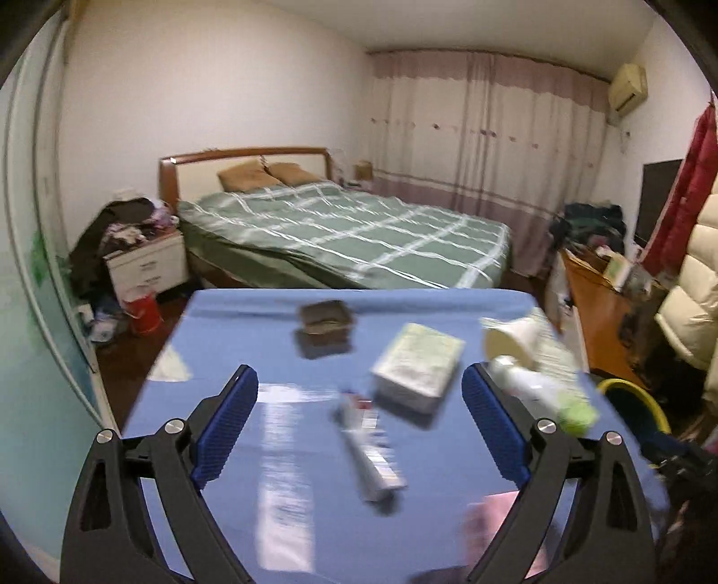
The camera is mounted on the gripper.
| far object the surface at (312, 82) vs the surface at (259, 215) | The surface at (312, 82) |
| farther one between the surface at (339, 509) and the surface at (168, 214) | The surface at (168, 214) |
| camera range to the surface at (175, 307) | 5.4 ft |
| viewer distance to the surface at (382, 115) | 9.7 ft |
